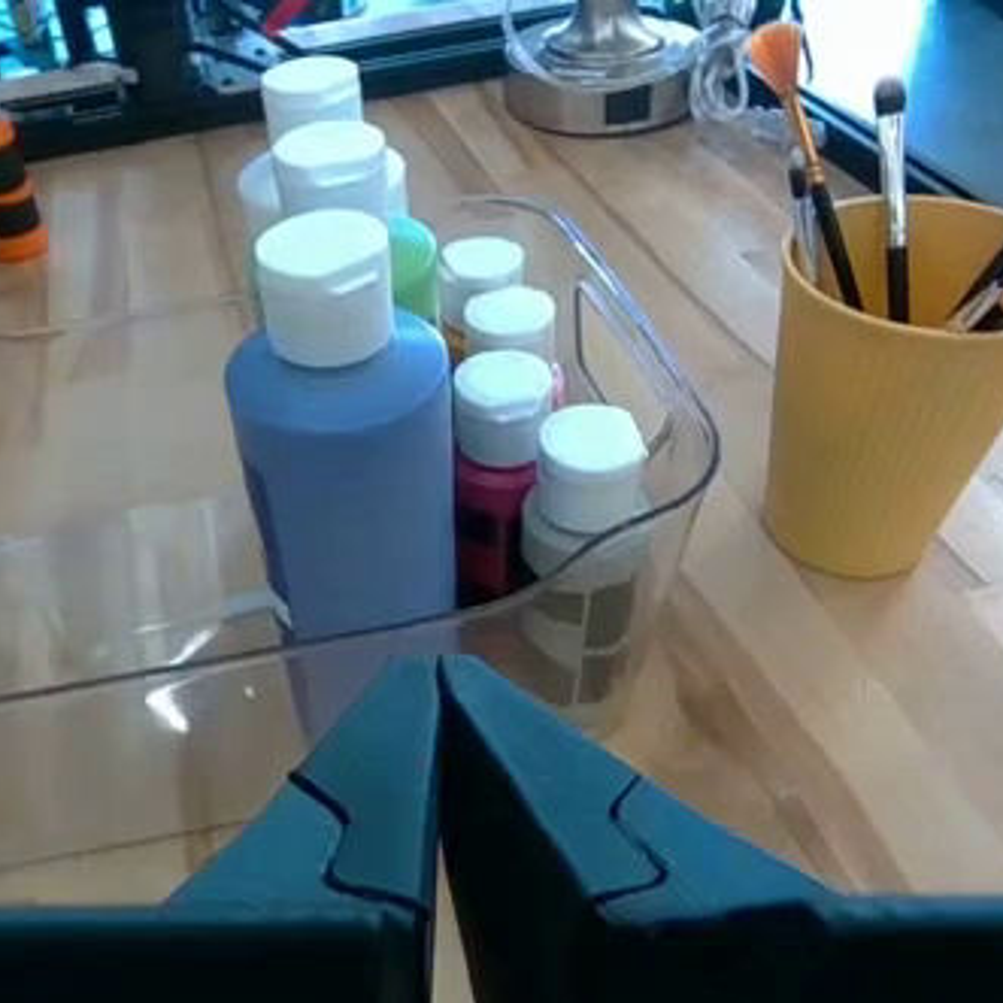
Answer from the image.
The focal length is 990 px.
The 3D distance between the white cap at 325,246 and the yellow cup at 898,392 comes to 0.18 m.
